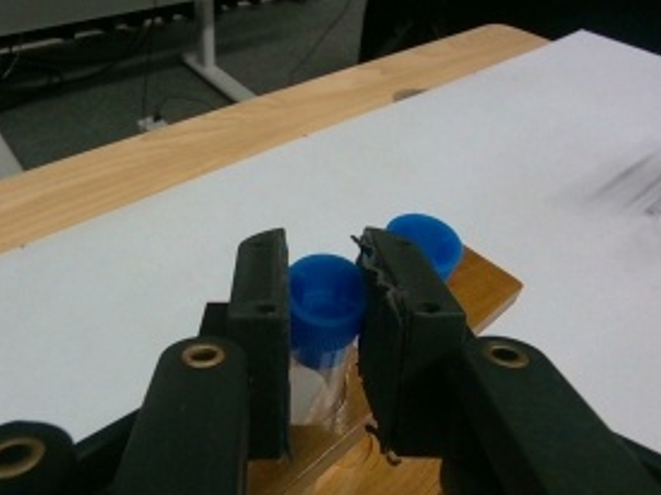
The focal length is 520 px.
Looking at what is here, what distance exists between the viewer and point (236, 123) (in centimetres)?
41.2

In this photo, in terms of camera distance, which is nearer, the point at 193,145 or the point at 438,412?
the point at 438,412

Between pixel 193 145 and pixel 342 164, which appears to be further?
pixel 193 145

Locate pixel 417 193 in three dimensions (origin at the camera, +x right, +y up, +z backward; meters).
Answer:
(0.053, 0.034, -0.336)

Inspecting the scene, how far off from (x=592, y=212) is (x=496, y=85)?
17.5 centimetres

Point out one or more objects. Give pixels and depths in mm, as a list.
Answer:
- rack [489,284]: 157 mm

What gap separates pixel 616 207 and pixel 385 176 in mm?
146

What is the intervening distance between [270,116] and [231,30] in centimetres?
184.2

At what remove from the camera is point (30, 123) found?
1425 mm

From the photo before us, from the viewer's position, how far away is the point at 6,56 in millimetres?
1655

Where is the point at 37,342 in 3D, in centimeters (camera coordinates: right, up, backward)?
(-12.9, -4.2, -21.6)

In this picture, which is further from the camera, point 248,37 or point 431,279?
point 248,37

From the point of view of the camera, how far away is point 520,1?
1.197m

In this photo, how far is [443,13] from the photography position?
146.3 centimetres

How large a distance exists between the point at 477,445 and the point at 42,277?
23.8 centimetres

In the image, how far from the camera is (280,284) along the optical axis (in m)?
0.082

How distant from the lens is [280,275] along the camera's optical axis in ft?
0.279

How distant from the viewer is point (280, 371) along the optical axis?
0.075 meters
